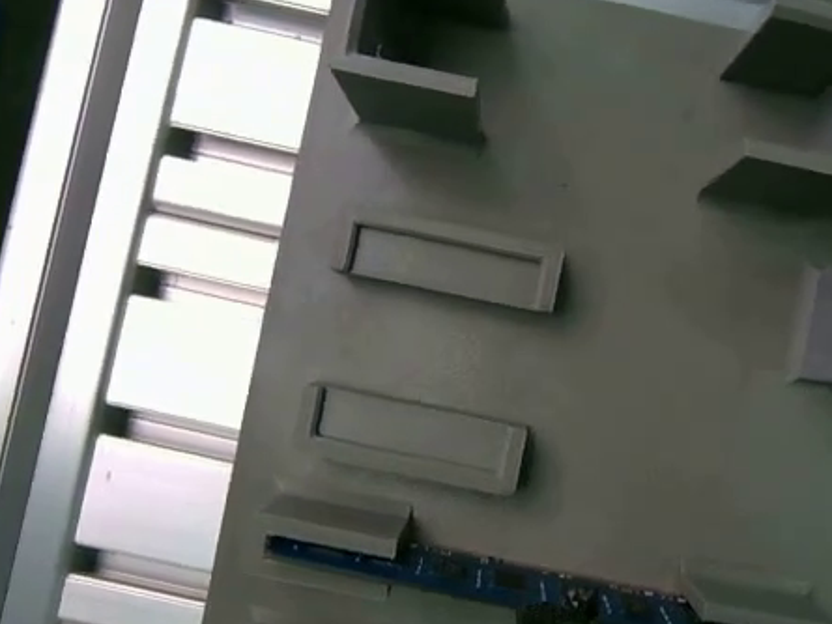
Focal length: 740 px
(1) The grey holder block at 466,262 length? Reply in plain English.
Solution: End to end, the grey holder block at 466,262 spans about 0.056 meters.
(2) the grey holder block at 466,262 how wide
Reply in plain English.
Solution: For the grey holder block at 466,262, the width is 0.017 meters.
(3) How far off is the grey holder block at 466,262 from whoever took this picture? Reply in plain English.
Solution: The distance between the lens and the grey holder block at 466,262 is 0.190 meters.
